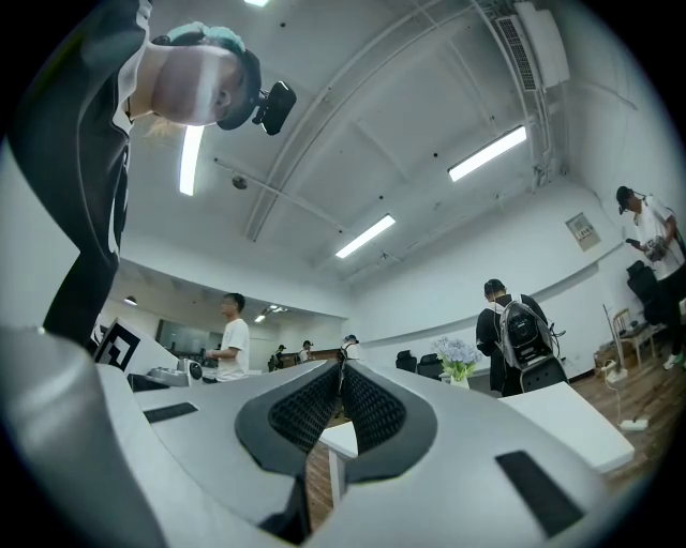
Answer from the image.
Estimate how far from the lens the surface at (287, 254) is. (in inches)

144.4

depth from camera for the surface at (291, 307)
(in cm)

332.6

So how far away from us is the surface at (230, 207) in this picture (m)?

2.554

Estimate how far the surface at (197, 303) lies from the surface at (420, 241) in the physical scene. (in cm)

755.7

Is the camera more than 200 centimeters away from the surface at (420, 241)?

Yes

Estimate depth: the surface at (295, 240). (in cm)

342.1

